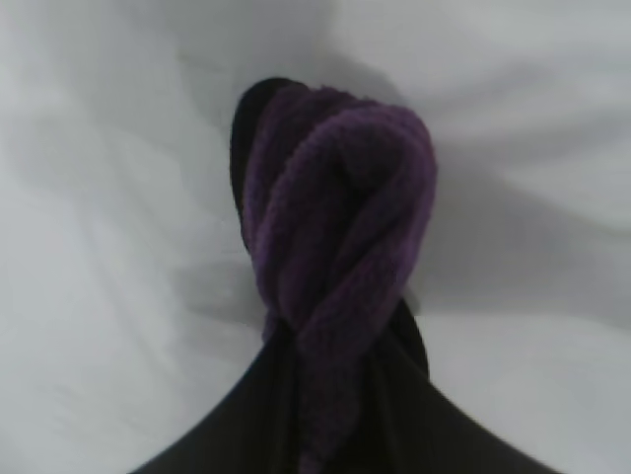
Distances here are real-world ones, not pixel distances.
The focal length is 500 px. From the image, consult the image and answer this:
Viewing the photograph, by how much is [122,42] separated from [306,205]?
8.4 cm

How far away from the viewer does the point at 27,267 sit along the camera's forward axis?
188mm

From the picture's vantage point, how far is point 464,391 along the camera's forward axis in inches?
5.64

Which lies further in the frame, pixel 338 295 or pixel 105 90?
pixel 105 90

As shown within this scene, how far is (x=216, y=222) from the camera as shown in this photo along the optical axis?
155 mm

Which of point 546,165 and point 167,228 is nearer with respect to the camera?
point 546,165

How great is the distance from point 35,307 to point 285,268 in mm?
136

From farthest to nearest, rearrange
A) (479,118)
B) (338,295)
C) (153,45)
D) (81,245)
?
(81,245), (153,45), (479,118), (338,295)

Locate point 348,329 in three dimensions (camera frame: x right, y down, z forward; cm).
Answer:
(0.6, 2.0, 9.7)

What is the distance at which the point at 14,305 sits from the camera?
196 mm

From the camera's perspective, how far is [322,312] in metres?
0.10

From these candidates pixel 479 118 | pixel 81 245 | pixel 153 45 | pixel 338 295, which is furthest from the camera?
pixel 81 245

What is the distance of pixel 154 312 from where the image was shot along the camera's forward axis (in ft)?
0.57

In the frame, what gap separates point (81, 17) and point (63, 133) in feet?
0.12

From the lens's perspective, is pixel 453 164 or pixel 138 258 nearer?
pixel 453 164

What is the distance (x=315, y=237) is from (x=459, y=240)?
0.04 meters

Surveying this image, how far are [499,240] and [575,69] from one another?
4.1 cm

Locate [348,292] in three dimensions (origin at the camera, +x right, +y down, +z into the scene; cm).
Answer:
(0.6, 1.3, 9.8)

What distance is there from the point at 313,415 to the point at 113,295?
0.11m

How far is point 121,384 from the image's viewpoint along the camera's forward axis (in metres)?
0.19

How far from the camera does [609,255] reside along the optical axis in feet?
0.39

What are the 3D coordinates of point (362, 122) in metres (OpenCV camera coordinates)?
(0.009, -0.020, 0.099)

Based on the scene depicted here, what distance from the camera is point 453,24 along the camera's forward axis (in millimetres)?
114
